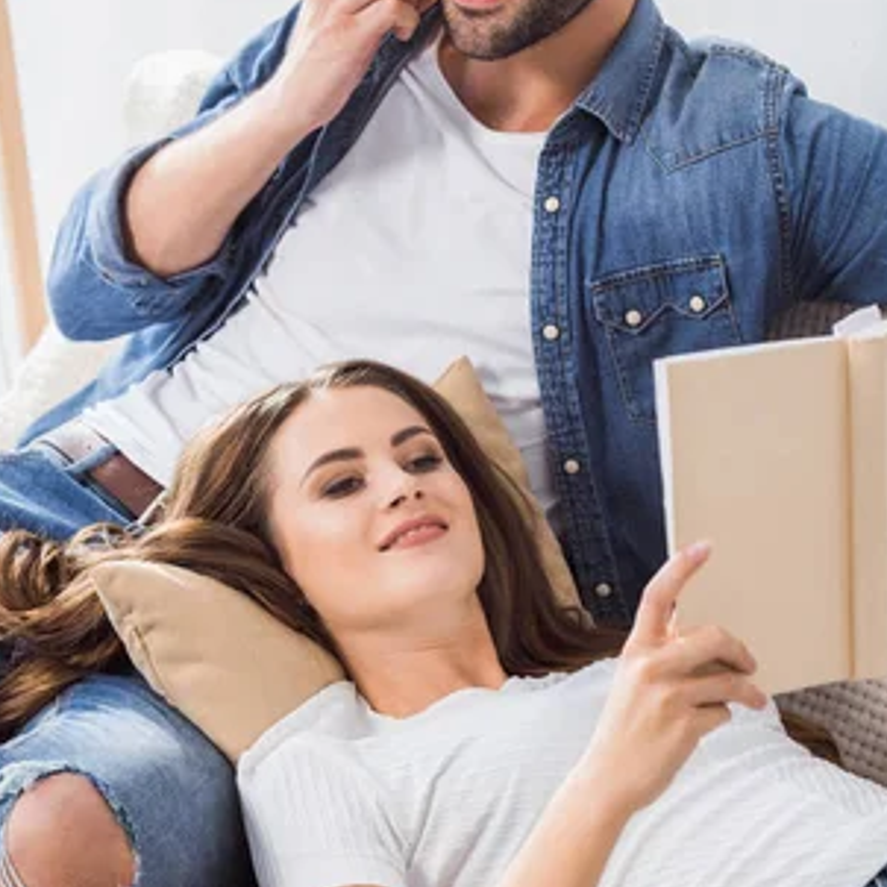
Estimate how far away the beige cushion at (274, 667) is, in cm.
283.7
